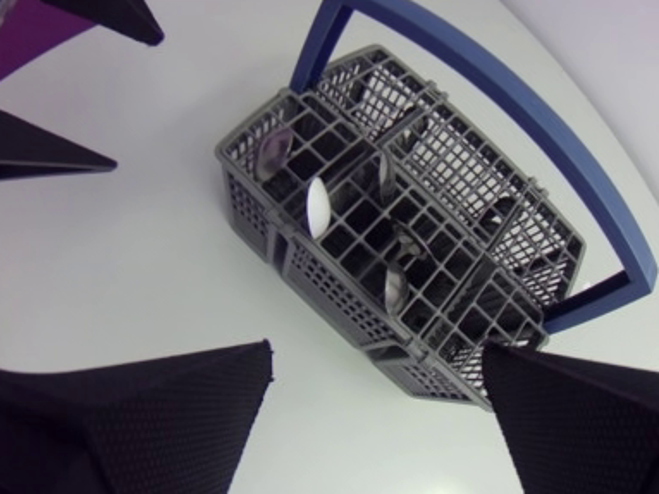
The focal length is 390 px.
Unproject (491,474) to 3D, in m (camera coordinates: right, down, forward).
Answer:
(0.141, 0.209, 0.291)

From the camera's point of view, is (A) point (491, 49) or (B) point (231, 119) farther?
(A) point (491, 49)

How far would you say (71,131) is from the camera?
31.8cm

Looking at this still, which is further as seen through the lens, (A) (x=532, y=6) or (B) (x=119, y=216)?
(A) (x=532, y=6)

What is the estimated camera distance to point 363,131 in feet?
0.756

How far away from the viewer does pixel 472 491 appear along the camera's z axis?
0.283 m

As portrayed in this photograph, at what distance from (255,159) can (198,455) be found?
0.166m

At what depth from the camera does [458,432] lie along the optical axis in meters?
0.300

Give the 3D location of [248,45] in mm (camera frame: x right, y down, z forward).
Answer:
(-95, -219, 385)

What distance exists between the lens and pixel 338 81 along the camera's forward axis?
246 millimetres

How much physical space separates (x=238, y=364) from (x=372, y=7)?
5.86 inches

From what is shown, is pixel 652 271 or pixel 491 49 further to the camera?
pixel 491 49

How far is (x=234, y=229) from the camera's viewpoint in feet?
1.030

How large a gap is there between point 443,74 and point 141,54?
35.1 cm

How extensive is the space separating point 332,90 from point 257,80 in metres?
0.171

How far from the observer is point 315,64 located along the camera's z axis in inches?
8.31

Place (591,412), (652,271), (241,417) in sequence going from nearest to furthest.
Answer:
(591,412) < (241,417) < (652,271)

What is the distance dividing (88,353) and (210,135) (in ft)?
0.722

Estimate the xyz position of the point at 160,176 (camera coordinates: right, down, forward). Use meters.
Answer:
(-0.151, -0.062, 0.323)

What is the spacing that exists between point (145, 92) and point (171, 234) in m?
0.160

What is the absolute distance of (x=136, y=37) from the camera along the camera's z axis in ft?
0.549

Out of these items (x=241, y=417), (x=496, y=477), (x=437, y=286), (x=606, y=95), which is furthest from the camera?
(x=606, y=95)

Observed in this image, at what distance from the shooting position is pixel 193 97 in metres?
0.353
